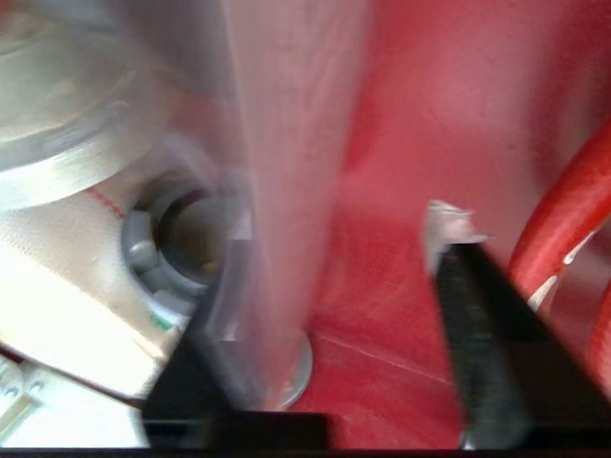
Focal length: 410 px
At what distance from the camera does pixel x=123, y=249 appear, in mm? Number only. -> 210
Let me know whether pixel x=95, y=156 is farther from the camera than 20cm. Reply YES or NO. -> NO
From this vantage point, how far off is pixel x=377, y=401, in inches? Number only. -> 16
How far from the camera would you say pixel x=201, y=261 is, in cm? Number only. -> 23
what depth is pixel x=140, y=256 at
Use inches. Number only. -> 8
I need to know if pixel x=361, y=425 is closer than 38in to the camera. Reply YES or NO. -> YES
